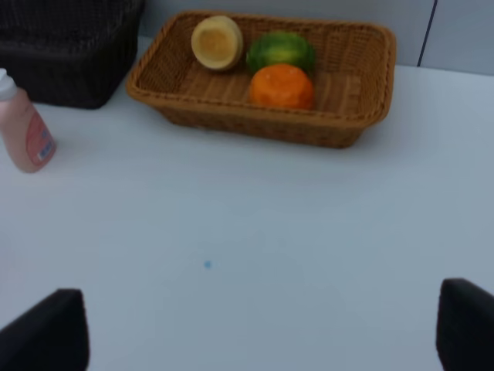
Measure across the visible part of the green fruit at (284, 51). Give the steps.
True size ≈ 8.3 cm
Opposite edges: (248, 52), (314, 51)
Size in the image = √((314 - 248)² + (52 - 51)²) = 66 px
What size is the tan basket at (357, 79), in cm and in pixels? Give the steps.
True size ≈ 29.3 cm
Opposite edges: (138, 63), (391, 89)
Size in the image = √((391 - 138)² + (89 - 63)²) = 254 px
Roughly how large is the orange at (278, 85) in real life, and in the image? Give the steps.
True size ≈ 7.1 cm
Opposite edges: (251, 82), (313, 89)
Size in the image = √((313 - 251)² + (89 - 82)²) = 62 px
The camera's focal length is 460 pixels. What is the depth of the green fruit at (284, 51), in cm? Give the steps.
Depth = focal length · true size / size in the image = 460 · 8.3 / 66 = 57.8 cm
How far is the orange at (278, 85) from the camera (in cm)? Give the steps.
Depth = focal length · true size / size in the image = 460 · 7.1 / 62 = 52.7 cm
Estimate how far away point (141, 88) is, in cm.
54.8
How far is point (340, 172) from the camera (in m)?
0.517
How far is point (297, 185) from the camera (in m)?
0.506
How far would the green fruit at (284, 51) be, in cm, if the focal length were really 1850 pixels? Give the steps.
Depth = focal length · true size / size in the image = 1850 · 8.3 / 66 = 232.7 cm
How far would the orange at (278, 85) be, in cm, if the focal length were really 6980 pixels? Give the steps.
Depth = focal length · true size / size in the image = 6980 · 7.1 / 62 = 799.3 cm
